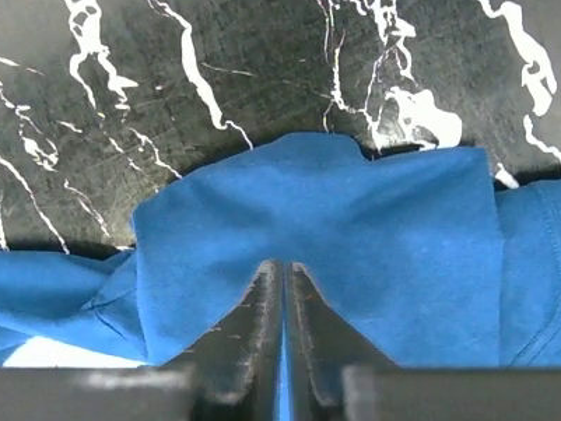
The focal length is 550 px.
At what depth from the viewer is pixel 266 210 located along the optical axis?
9.45 inches

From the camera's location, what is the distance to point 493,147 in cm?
25.5

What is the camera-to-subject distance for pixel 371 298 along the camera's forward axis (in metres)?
0.231

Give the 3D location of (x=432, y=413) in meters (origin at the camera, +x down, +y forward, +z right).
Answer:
(0.012, 0.032, 0.009)

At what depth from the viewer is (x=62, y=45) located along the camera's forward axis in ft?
0.861

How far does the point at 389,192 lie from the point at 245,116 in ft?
0.255

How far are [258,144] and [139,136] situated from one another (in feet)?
0.193

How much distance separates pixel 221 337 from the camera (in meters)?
0.093

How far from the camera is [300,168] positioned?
0.240m

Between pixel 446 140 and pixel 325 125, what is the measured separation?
5.8 centimetres

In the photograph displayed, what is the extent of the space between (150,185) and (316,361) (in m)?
0.208

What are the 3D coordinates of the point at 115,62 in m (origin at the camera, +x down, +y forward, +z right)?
(-0.071, 0.262, -0.079)

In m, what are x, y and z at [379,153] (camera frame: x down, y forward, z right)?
(-0.027, 0.260, 0.047)

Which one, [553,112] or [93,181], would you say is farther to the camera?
[93,181]

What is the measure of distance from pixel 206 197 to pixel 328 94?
75 millimetres

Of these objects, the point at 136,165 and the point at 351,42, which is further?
the point at 136,165

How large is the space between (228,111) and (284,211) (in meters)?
0.060

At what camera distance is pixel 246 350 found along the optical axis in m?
0.087

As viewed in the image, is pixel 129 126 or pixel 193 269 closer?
pixel 193 269

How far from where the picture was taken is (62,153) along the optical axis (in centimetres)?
27.5

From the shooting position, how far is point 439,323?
23.1 centimetres
